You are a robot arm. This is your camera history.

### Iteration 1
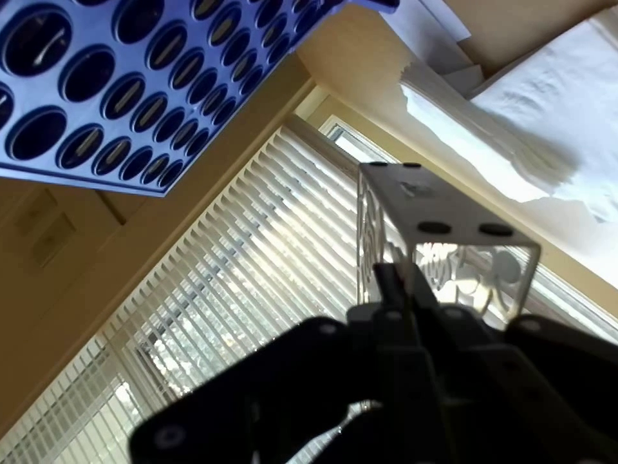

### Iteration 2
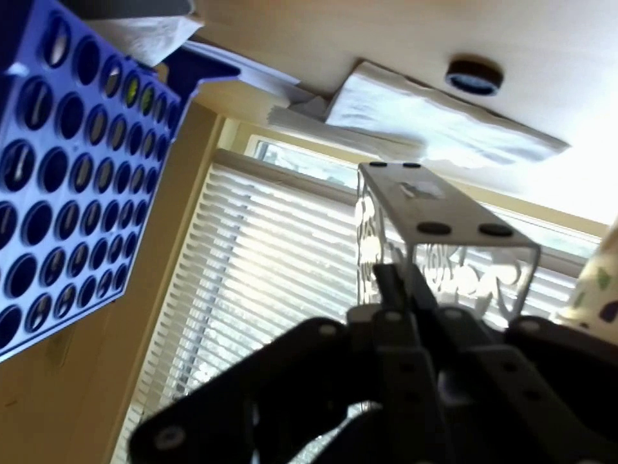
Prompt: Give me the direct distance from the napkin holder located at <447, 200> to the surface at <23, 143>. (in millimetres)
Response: 199 mm

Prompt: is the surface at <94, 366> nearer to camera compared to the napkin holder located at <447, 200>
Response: no

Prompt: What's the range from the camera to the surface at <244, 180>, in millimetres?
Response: 873 mm

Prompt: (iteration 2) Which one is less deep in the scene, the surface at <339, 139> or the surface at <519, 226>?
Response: the surface at <339, 139>

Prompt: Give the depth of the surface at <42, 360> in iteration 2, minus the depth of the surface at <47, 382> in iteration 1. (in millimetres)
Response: 142 mm

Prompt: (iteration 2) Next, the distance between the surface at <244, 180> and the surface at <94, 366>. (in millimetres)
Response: 499 mm

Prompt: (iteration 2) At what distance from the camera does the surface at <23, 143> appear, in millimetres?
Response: 231 mm

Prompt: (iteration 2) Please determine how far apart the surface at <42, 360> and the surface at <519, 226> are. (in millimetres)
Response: 976 mm

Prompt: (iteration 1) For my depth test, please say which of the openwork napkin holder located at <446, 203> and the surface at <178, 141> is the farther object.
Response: the surface at <178, 141>

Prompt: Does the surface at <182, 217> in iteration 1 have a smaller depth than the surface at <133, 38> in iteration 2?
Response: no

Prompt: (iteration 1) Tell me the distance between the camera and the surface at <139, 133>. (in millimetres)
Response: 260 mm

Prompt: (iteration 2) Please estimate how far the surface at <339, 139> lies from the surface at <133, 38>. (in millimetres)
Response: 203 mm

